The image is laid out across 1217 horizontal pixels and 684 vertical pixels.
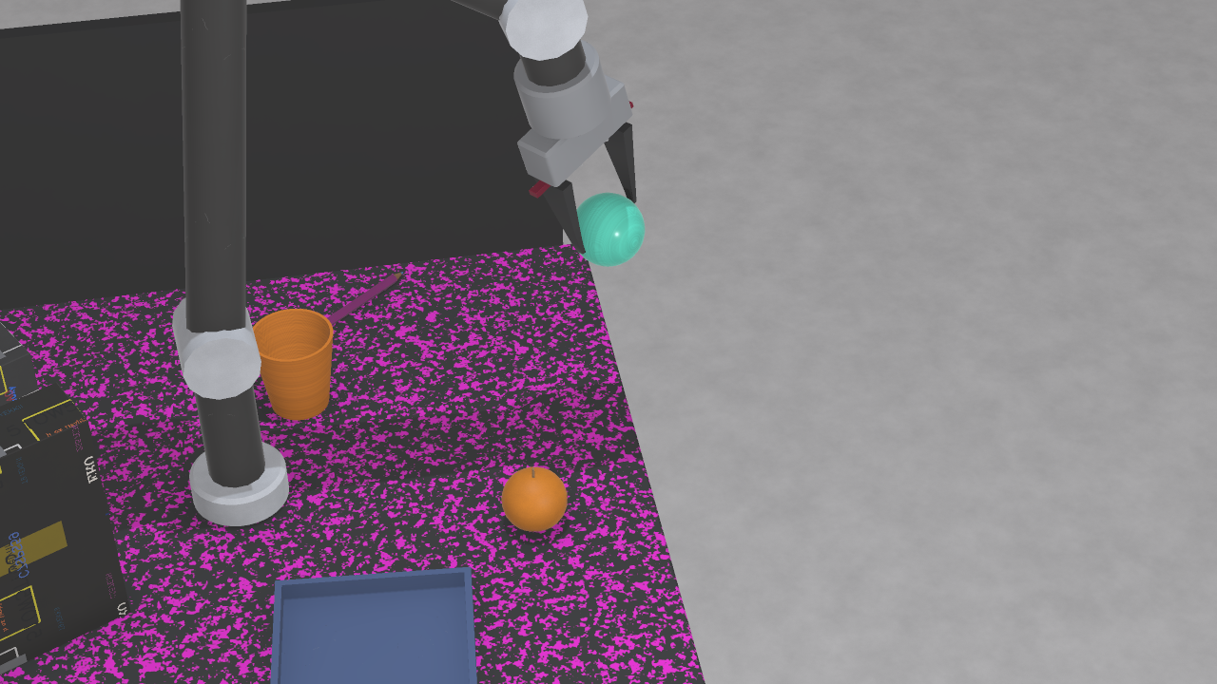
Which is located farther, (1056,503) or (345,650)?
(1056,503)

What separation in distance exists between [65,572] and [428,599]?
31.2cm

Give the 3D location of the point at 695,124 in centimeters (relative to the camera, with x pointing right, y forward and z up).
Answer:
(15.1, 375.4, 37.8)

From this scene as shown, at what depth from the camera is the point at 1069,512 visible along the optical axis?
118.05 inches

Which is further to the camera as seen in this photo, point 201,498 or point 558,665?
point 201,498

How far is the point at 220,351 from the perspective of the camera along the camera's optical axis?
185.5 centimetres

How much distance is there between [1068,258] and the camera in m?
3.445

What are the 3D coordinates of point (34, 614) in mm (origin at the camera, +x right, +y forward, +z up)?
(-487, 1831, -231)

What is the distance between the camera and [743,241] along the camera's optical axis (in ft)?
11.454

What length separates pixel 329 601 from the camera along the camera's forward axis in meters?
1.902

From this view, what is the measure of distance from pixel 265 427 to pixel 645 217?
1.540 m

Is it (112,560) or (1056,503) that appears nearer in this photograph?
(112,560)

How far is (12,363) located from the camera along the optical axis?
1859 millimetres

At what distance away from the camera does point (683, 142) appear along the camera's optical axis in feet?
12.184

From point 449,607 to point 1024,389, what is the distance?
151.9 cm

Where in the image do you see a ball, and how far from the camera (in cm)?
[610,229], 190.8 cm

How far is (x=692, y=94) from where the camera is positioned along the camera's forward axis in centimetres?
382.8

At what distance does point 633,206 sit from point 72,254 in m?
0.849
